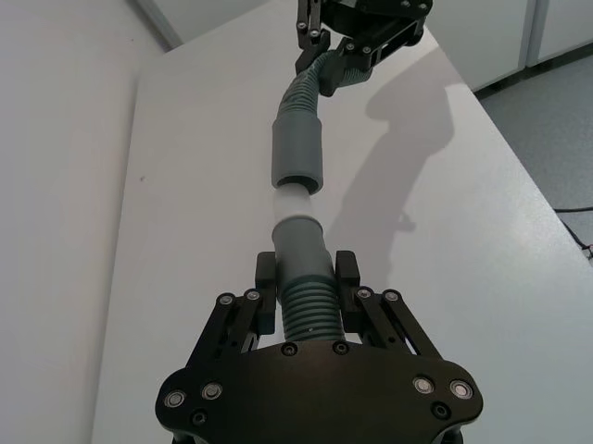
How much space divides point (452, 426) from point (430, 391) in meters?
0.010

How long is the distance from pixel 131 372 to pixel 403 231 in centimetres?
28.9

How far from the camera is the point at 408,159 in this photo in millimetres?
375

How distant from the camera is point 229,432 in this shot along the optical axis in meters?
0.097

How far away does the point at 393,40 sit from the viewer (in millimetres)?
229

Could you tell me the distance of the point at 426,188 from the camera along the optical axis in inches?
13.85

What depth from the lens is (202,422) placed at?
3.88 inches

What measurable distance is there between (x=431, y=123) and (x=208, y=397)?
1.202ft

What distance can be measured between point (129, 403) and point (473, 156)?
0.396 m

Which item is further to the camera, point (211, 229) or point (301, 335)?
point (211, 229)

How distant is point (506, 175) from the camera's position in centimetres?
33.2

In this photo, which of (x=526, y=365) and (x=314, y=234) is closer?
(x=314, y=234)

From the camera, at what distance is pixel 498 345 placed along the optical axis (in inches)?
10.79

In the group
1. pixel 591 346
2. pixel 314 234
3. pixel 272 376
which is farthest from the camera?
pixel 591 346

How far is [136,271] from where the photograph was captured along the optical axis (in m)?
0.407

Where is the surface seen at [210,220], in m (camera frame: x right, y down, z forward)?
(-0.095, -0.003, 0.410)

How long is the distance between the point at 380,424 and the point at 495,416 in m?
0.200

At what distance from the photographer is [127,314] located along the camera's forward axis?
1.247 feet

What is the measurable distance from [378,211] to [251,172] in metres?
0.157

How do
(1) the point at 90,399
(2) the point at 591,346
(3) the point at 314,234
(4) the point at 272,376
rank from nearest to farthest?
(4) the point at 272,376, (3) the point at 314,234, (2) the point at 591,346, (1) the point at 90,399

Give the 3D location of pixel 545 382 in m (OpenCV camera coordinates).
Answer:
(0.174, 0.111, 0.252)

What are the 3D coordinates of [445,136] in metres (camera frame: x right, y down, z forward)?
(0.154, -0.090, 0.375)

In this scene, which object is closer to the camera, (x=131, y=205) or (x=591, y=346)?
(x=591, y=346)
